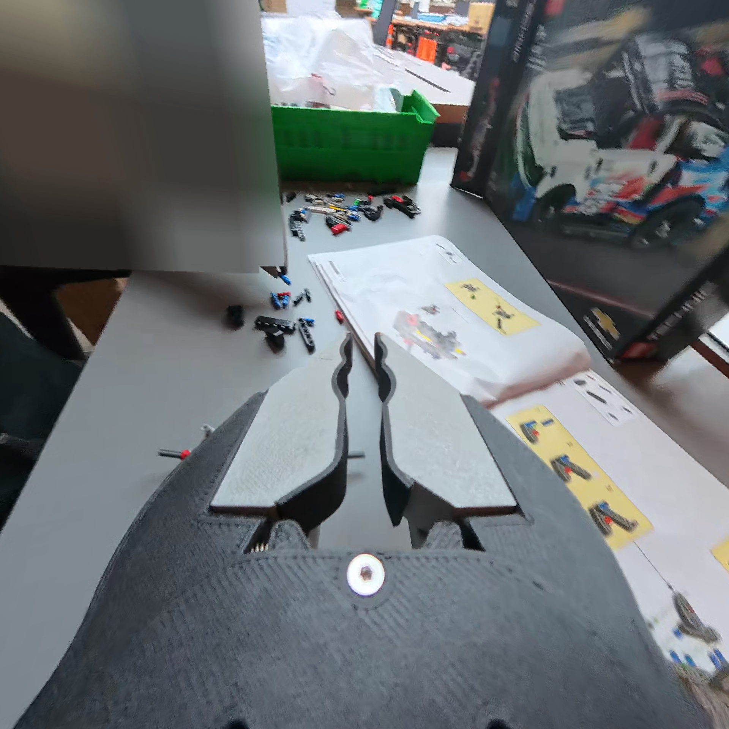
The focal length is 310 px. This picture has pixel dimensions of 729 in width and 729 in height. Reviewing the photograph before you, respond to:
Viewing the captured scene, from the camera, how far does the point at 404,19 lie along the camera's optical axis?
3.96 m

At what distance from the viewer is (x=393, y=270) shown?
375mm

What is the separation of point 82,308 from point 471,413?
122.7 centimetres

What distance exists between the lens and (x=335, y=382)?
3.98 inches

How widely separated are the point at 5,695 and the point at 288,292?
1.012 ft

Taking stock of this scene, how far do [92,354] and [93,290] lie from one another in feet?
2.82

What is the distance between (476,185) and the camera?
0.53 m

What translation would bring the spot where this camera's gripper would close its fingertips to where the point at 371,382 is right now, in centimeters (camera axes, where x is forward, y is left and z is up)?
(11.3, -0.7, -3.0)

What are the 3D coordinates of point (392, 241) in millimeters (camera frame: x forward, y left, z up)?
(423, -38, 171)

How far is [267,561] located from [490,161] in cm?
61.9

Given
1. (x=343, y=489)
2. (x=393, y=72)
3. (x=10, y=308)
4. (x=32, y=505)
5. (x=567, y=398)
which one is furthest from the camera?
(x=393, y=72)

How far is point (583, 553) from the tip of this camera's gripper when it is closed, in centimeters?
11.5

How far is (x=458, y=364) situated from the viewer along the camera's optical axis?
27.0 cm

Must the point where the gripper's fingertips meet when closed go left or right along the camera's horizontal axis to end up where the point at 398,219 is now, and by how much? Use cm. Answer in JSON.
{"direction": "right", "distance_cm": 5.2}

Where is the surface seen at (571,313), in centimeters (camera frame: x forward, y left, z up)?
(34.1, -23.1, 5.7)

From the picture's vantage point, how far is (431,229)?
45.2 centimetres

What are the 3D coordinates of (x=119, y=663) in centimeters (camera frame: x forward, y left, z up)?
(4.1, 3.3, -4.0)

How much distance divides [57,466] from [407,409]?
0.25m

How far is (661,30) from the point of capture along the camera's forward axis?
0.803ft

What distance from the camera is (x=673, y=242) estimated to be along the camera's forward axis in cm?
24.0

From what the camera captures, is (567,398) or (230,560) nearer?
(230,560)

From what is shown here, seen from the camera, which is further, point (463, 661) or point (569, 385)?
point (569, 385)

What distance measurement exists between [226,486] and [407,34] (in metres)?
6.51

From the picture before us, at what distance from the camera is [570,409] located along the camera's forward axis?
0.25 m

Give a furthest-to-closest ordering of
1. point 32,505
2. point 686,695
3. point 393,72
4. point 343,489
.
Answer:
point 393,72 → point 32,505 → point 686,695 → point 343,489

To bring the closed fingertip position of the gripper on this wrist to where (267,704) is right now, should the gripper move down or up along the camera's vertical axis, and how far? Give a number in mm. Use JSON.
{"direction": "down", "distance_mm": 56}

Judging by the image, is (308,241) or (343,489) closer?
(343,489)
